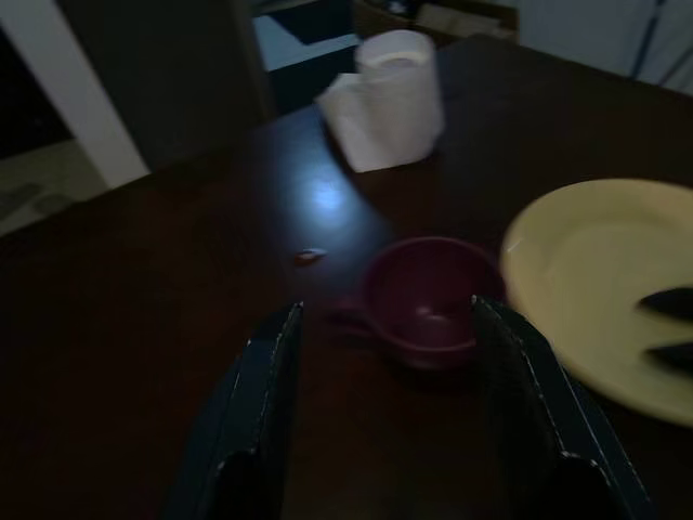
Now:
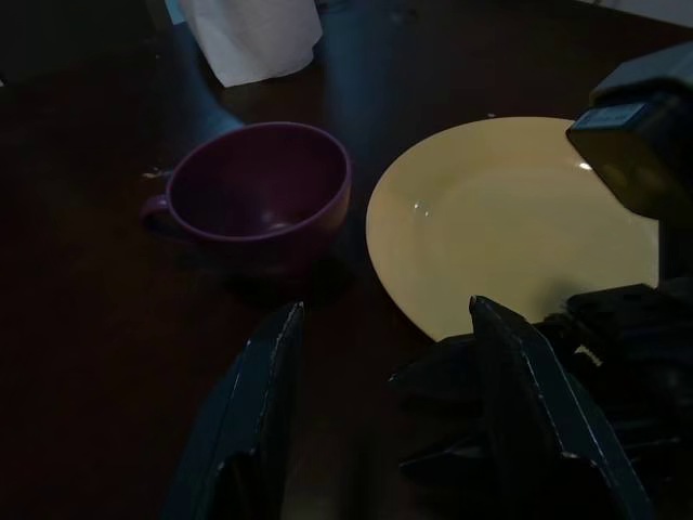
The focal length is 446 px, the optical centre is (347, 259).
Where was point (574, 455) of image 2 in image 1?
on the gripper
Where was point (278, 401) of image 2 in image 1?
on the gripper
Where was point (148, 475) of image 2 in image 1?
out of view
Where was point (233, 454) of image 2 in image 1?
on the gripper
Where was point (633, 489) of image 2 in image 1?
on the gripper
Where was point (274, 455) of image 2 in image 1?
on the gripper
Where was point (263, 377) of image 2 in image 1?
on the gripper
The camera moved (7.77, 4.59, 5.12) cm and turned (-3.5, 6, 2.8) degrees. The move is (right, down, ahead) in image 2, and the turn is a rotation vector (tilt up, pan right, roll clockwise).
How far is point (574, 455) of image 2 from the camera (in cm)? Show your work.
Match in image 1: it moves with the camera, so can't triangulate
Estimated depth ≈ 6.6 cm
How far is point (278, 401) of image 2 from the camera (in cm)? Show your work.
Match in image 1: it moves with the camera, so can't triangulate
Estimated depth ≈ 8.0 cm
